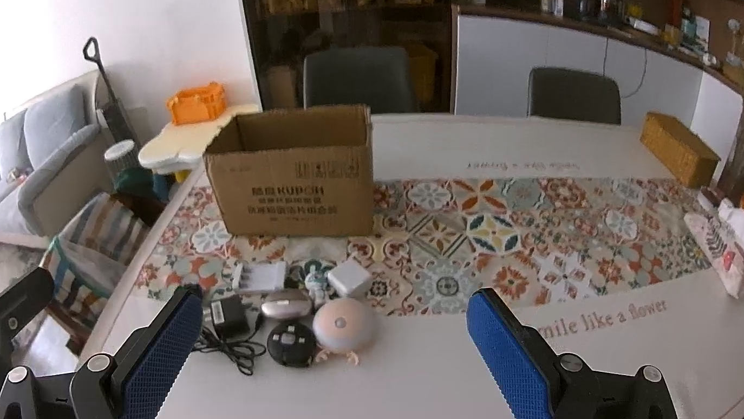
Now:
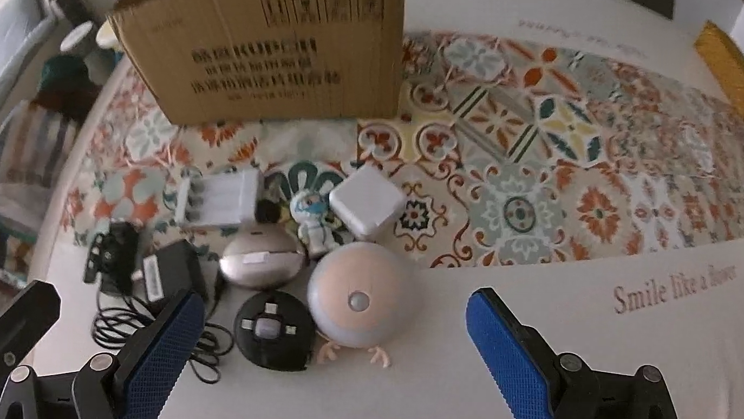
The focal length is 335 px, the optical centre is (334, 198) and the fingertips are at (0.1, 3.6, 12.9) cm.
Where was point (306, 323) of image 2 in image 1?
[311, 339]
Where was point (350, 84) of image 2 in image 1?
[342, 215]
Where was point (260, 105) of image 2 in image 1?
[289, 225]
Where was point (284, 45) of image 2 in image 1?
[305, 189]
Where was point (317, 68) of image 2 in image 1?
[324, 204]
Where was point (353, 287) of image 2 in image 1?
[338, 315]
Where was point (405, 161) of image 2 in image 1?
[375, 260]
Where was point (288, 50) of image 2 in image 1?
[308, 192]
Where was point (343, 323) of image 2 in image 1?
[331, 336]
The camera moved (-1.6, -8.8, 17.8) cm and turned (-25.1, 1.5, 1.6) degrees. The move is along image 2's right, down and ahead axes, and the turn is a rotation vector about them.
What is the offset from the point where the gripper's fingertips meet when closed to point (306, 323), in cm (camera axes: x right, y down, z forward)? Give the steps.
In image 1: (311, 339)
Lens distortion: small
Corrected for the turn = (311, 339) rotated by (25.1, -1.5, -1.6) degrees = (306, 185)
Disparity in y = 185 - 323 = -138 px
Pixels from centre = 185 - 198 = -13 px
Depth = (focal length × move down - pixels from centre × move ahead) / disparity = (335 × (-8.8) - (-13) × 17.8) / (-138) = (-2948 - (-231.4)) / (-138) = -2716.6 / (-138) = 19.7 cm
Right of the camera ≈ -1.8 cm
Down from the camera ≈ 7.8 cm
Offset = (right, down, depth) - fingertips = (-1.8, 7.8, 19.7) - (0.1, 3.6, 12.9) = (-1.9, 4.2, 6.8) cm
Would the fingertips close on that exact spot? no
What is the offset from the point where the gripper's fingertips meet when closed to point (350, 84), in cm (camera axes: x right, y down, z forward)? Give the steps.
In image 1: (342, 215)
Lens distortion: too large to triangulate
Estimated depth ≈ 26.4 cm
Right of the camera ≈ 1.2 cm
Down from the camera ≈ -9.4 cm
Offset = (right, down, depth) - fingertips = (1.2, -9.4, 26.4) - (0.1, 3.6, 12.9) = (1.1, -13.0, 13.5) cm
Would the fingertips close on that exact spot? no
